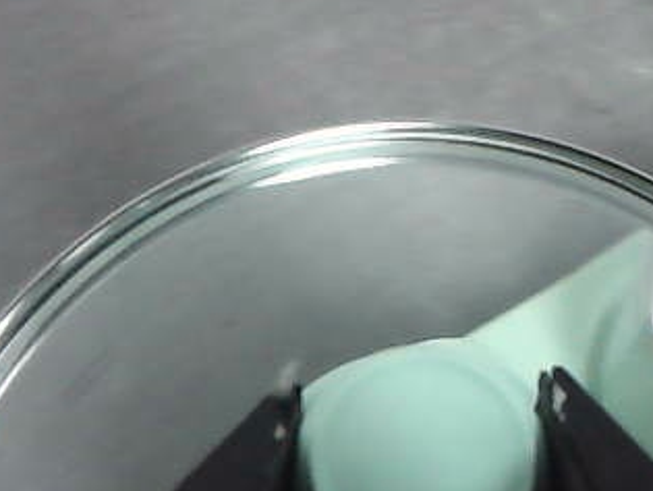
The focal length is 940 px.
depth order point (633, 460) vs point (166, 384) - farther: Point (166, 384).
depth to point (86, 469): 15.1 centimetres.
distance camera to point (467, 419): 10.8 centimetres.
